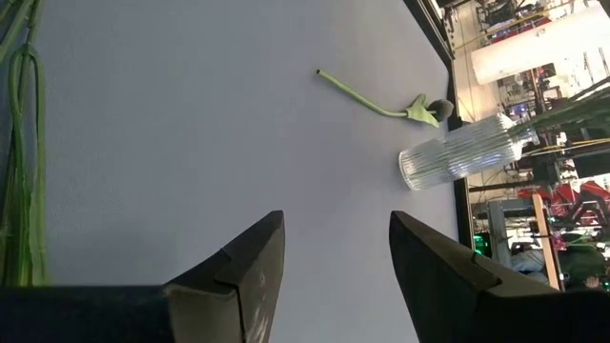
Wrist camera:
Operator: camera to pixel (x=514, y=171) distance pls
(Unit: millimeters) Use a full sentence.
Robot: In this image, the depth of pixel (x=514, y=171) is roughly 2616 mm.
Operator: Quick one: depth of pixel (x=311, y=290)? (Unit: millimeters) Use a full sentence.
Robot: From the viewpoint of this photo, pixel (x=311, y=290) is 215 mm away.
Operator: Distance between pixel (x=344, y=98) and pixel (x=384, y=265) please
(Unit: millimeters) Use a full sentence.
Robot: The 3D distance between pixel (x=344, y=98) and pixel (x=384, y=265) comes to 168 mm.
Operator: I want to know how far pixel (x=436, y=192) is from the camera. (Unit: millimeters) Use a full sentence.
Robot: The camera is separated from pixel (x=436, y=192) by 459 mm.
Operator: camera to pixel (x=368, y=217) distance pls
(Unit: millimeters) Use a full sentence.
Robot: The estimated depth of pixel (x=368, y=217) from the camera is 294 mm.
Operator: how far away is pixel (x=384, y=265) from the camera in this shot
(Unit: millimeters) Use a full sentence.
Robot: Pixel (x=384, y=265) appears at a camera distance of 304 mm.
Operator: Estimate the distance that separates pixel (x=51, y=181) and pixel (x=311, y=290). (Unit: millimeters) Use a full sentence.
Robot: The distance from pixel (x=51, y=181) to pixel (x=311, y=290) is 161 mm.
